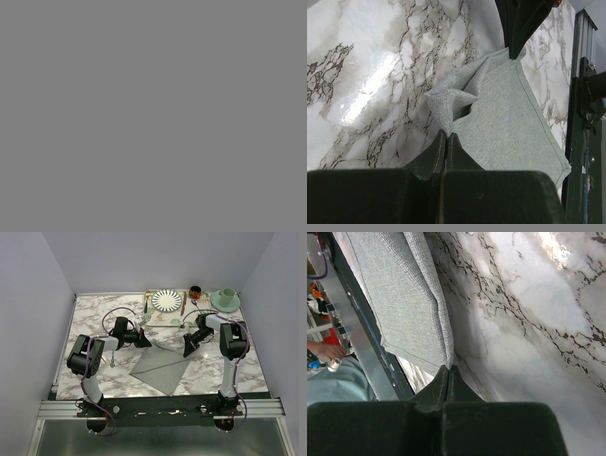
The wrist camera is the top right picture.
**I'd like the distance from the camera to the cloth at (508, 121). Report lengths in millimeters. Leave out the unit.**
272

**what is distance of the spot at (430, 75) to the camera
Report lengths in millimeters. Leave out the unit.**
219

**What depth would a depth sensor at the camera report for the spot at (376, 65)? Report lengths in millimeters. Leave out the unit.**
185

